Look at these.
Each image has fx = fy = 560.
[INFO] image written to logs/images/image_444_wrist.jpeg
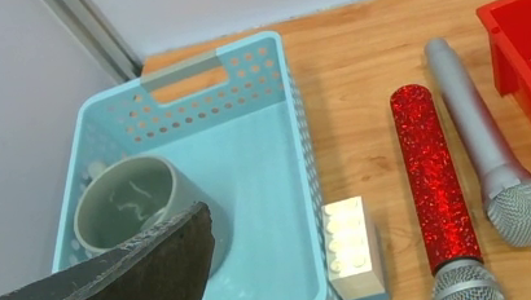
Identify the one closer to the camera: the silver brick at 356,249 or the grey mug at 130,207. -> silver brick
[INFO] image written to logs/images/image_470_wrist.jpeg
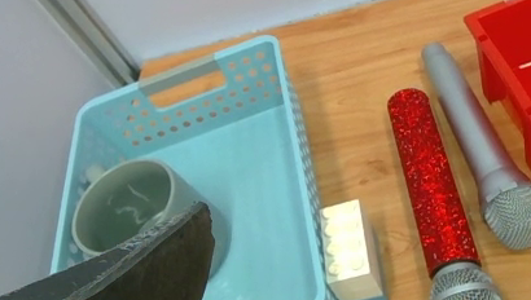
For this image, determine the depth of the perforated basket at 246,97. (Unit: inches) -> 23.4
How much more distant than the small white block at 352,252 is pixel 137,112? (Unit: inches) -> 7.9
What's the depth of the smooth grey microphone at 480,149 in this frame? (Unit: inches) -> 16.9
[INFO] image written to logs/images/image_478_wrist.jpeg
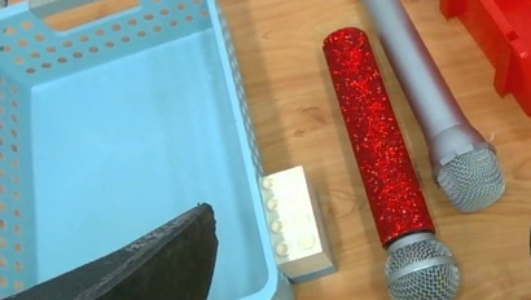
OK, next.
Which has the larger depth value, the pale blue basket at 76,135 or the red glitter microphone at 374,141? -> pale blue basket
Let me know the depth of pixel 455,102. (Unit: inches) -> 15.9
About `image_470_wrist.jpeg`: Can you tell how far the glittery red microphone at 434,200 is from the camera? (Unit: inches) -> 16.3
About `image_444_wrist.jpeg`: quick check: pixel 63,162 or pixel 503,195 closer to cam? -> pixel 503,195
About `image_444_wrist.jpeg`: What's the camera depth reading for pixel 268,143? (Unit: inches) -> 22.5
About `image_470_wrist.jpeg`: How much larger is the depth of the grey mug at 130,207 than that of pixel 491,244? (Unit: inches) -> 4.0
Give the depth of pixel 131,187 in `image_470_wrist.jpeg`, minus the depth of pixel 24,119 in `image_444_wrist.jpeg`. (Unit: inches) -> -3.8
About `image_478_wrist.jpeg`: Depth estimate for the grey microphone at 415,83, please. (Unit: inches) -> 16.4
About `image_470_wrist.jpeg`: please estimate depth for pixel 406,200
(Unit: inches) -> 18.5
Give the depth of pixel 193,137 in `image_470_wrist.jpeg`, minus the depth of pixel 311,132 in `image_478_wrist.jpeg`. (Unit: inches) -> 6.3
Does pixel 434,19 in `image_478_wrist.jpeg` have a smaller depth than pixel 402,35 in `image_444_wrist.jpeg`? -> yes
